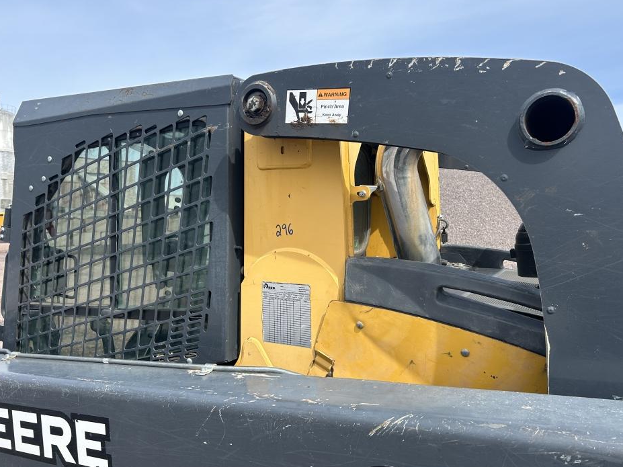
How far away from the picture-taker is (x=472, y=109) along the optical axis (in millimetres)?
1631

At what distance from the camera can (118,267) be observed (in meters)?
2.29

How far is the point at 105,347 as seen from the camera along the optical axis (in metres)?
2.34

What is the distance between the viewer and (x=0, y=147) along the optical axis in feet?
116

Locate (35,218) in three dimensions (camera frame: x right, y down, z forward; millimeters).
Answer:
(-1161, -65, 2503)

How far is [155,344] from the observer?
2.23 m

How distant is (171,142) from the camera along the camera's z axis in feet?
7.33

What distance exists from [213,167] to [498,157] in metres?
1.03

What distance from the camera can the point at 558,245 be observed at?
1.52m

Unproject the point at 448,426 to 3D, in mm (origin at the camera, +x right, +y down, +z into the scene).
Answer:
(304, 427, 1318)

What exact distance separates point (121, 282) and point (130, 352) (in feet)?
0.89

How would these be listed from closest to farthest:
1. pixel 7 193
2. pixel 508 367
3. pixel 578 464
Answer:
pixel 578 464
pixel 508 367
pixel 7 193

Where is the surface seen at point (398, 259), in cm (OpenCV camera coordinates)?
(30, 9, 203)

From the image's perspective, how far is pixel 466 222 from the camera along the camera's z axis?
13647mm

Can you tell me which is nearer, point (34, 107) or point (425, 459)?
point (425, 459)

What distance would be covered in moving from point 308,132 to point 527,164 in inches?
26.8

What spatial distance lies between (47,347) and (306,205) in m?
1.27

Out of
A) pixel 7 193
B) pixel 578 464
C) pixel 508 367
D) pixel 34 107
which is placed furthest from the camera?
pixel 7 193

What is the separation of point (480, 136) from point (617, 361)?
26.3 inches

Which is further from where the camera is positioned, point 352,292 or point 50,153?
point 50,153

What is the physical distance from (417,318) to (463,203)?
520 inches

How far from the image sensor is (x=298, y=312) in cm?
210

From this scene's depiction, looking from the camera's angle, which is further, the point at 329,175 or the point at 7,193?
the point at 7,193
